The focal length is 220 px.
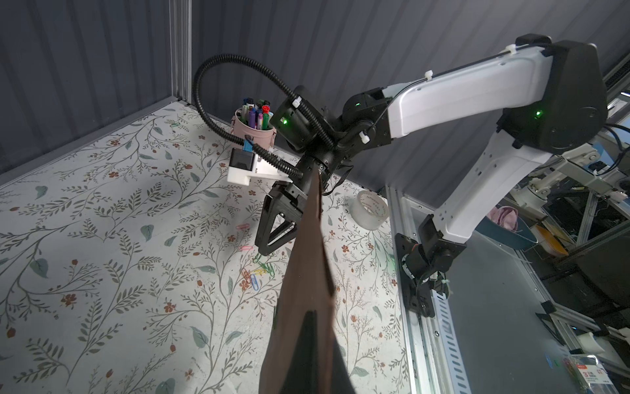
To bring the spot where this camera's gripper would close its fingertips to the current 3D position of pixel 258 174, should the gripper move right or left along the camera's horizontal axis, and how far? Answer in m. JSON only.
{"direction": "left", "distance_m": 0.079}

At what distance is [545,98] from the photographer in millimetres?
271

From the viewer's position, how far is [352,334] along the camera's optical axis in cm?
38.9

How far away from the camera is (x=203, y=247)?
0.393 meters

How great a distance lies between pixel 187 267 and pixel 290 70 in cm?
52.4

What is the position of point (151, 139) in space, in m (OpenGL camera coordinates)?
(-0.380, 0.125, -0.514)

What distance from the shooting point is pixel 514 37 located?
497 mm

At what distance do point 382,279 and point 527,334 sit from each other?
0.412 m

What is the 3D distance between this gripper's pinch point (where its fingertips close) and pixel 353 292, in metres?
0.382

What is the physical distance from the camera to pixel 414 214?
0.725 metres

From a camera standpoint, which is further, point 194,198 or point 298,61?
point 298,61

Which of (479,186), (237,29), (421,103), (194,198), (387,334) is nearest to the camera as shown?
(421,103)

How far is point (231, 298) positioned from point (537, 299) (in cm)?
87.2

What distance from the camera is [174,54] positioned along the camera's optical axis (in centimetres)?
62.2

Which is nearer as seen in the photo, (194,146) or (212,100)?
(194,146)

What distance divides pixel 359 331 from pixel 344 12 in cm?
64.7

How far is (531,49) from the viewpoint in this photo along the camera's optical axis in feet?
0.873

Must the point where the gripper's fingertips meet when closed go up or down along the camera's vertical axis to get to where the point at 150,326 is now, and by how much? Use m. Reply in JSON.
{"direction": "down", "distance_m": 0.112}

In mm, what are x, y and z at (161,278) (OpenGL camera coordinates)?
(-234, -117, -338)

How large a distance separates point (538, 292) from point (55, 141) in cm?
129.0

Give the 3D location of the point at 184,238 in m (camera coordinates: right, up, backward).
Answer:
(-0.230, -0.070, -0.391)

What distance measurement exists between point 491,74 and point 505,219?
30.70 inches

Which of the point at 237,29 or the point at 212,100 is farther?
the point at 212,100

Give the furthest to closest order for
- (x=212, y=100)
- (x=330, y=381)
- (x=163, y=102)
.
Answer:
(x=212, y=100), (x=163, y=102), (x=330, y=381)

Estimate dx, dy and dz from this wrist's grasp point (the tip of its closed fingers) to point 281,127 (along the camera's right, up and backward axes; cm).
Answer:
(-4.6, 14.0, -21.2)

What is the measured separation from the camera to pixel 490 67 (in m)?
0.270

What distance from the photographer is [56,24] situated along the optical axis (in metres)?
0.359
